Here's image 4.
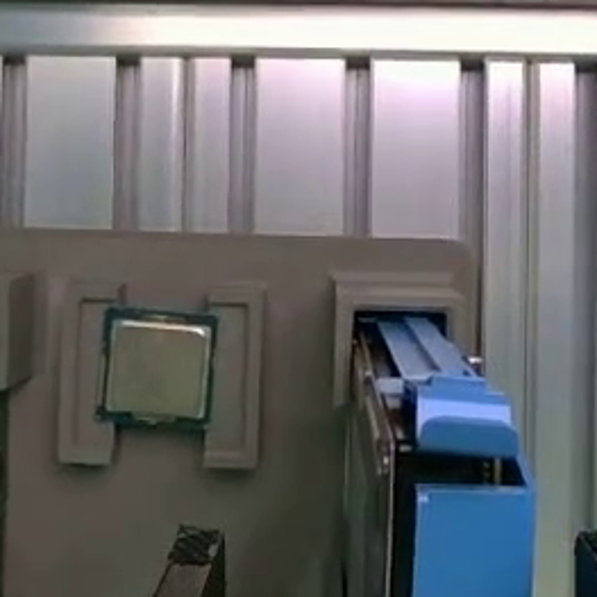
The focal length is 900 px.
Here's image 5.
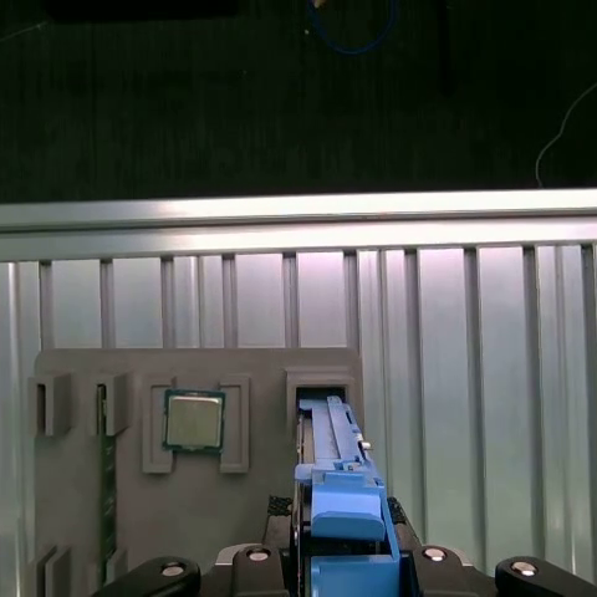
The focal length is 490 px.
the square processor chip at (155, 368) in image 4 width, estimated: 3.5cm
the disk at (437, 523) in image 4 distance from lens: 15.1cm
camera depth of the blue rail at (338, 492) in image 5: 13.4cm
